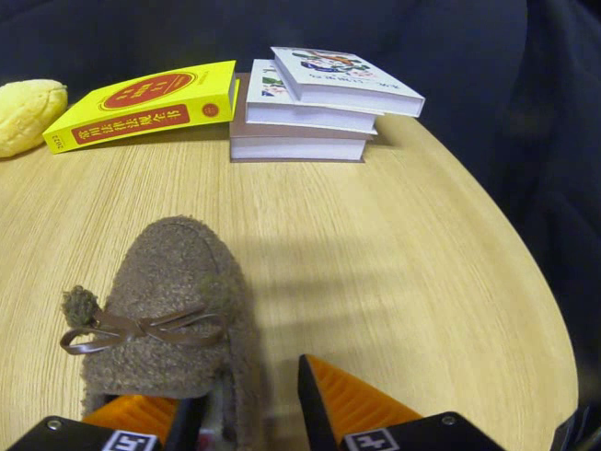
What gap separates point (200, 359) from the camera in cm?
10.3

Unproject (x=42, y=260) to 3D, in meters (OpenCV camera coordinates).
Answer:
(-0.225, 0.033, 0.193)

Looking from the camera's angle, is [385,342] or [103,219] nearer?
[385,342]

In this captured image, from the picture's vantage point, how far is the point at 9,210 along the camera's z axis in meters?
0.23

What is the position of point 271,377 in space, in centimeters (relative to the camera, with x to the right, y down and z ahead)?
(-1.4, 10.7, 16.3)

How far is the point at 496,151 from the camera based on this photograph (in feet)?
2.42

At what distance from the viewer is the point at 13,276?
6.85 inches

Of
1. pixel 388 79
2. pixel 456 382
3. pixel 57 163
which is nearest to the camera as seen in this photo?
pixel 456 382

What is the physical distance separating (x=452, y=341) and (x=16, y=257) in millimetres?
389

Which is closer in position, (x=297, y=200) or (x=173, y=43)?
(x=297, y=200)

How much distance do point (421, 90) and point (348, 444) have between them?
756 millimetres

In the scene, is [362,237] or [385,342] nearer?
[385,342]

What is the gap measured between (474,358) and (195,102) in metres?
0.39

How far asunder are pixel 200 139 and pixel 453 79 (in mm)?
627

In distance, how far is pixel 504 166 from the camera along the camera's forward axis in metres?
0.74

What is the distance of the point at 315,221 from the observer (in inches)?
10.61

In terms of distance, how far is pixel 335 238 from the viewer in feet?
0.84

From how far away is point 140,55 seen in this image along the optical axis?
449mm

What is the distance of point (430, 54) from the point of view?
0.54 meters

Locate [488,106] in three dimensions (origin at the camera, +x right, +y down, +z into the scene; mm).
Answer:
(522, -369, 638)

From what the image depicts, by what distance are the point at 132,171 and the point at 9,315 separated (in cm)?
21.9

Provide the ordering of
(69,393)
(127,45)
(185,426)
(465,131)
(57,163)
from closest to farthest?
(185,426) < (69,393) < (57,163) < (127,45) < (465,131)

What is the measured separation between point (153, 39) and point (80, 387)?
25.09 inches
